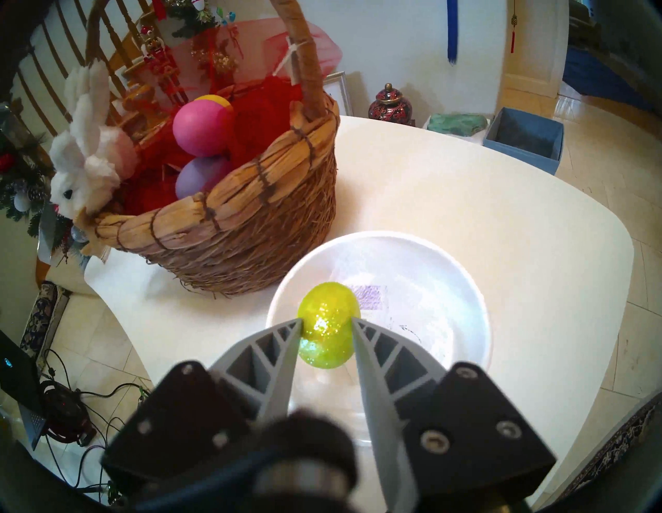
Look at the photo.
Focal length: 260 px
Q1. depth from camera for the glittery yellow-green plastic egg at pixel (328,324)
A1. 4.8 in

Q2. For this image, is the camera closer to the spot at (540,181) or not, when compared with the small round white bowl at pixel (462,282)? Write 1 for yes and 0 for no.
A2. 0

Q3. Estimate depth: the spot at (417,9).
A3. 35.8 in

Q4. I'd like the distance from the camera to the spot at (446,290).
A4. 7.0 in

